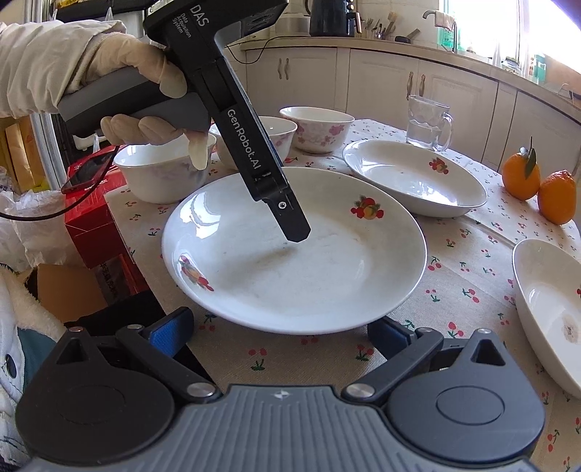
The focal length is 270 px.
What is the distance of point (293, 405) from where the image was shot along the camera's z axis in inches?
2.03

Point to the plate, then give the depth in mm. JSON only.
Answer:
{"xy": [326, 266], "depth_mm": 191}

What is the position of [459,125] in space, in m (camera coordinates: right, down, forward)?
(0.760, -0.529, 0.883)

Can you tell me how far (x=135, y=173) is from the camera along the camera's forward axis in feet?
0.706

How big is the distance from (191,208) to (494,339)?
8.10 inches

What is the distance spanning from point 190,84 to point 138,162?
16.9cm

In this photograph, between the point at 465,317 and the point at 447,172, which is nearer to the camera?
the point at 465,317

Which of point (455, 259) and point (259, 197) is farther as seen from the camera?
point (455, 259)

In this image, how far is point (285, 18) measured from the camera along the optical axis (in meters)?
1.236

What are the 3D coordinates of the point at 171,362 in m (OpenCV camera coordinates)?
(-0.031, 0.032, 0.068)

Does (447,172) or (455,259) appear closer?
(455,259)

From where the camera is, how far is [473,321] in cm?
15.3

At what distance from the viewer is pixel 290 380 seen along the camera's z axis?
12.7 cm

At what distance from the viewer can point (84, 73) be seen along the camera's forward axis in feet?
0.412

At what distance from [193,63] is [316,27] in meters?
1.499

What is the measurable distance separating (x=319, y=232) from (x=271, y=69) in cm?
170.9

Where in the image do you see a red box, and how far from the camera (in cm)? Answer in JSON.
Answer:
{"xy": [94, 224], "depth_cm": 31.7}

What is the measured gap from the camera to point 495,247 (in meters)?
0.219

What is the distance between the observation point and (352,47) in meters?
1.014
